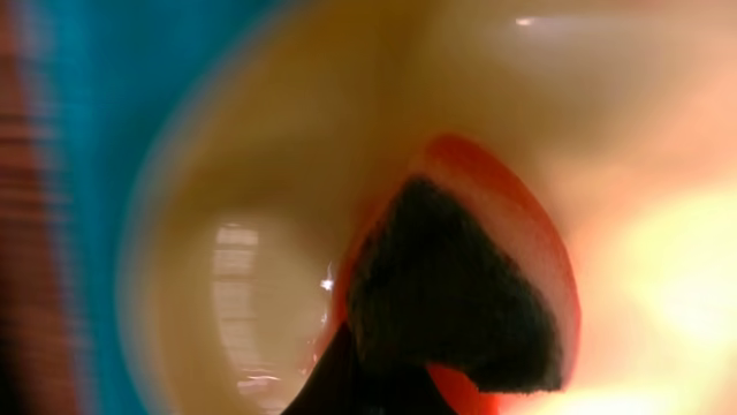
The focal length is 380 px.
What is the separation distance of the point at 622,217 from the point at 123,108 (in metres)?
0.12

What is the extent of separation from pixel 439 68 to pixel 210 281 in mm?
82

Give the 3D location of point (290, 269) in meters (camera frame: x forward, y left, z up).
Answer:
(0.101, 0.021, -0.016)

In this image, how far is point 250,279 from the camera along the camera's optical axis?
103mm

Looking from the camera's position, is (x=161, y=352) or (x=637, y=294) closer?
(x=637, y=294)

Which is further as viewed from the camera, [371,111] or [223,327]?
[223,327]

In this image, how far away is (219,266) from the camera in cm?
10.3

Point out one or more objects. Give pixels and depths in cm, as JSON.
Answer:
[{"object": "sponge", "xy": [541, 249], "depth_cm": 8.9}]

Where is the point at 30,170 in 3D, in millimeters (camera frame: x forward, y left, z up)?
(95, 88, 10)

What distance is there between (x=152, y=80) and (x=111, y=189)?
32 millimetres

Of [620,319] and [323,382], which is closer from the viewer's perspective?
[323,382]

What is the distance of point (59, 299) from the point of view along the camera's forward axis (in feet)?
0.37

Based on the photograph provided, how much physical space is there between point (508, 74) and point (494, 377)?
7.1 cm

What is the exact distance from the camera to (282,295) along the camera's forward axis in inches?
4.06

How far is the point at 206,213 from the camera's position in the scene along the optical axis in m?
0.10

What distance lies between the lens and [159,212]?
0.323ft

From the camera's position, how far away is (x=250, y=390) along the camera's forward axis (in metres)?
0.11

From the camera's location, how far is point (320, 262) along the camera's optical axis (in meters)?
0.10
